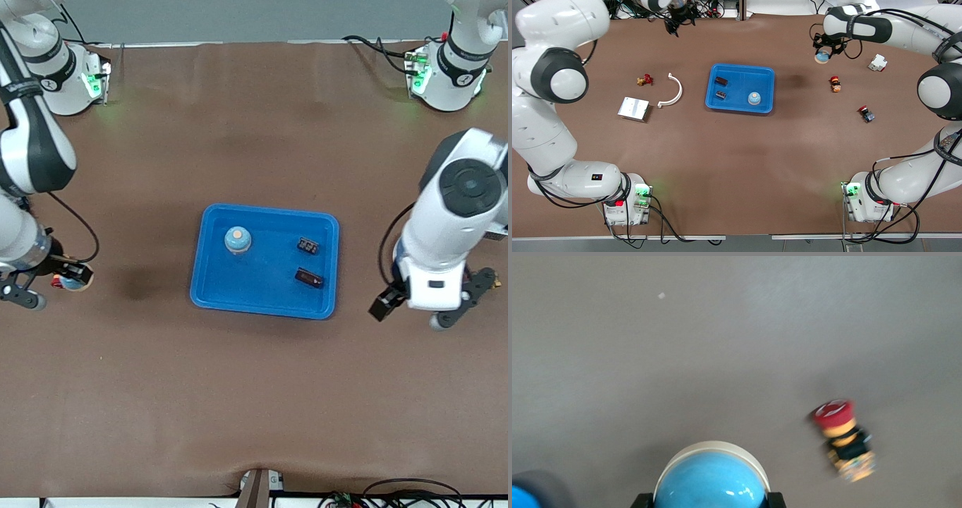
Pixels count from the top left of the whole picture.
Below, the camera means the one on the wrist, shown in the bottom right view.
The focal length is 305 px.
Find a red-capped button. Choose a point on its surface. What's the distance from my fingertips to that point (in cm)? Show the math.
Where the fingertips would meet: at (709, 505), depth ≈ 16.4 cm
Red-capped button: at (843, 435), depth ≈ 29.5 cm
Forward = object depth - fingertip depth = 29.5 - 16.4 = 13.1 cm
Right of the fingertips ≈ 12.2 cm
Down from the fingertips ≈ -2.1 cm
Distance = √(forward² + right² + down²) = √(13.1² + 12.2² + (-2.1)²) = 18.0 cm
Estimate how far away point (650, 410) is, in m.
0.320
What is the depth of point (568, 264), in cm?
29.8
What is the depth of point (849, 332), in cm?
30.6
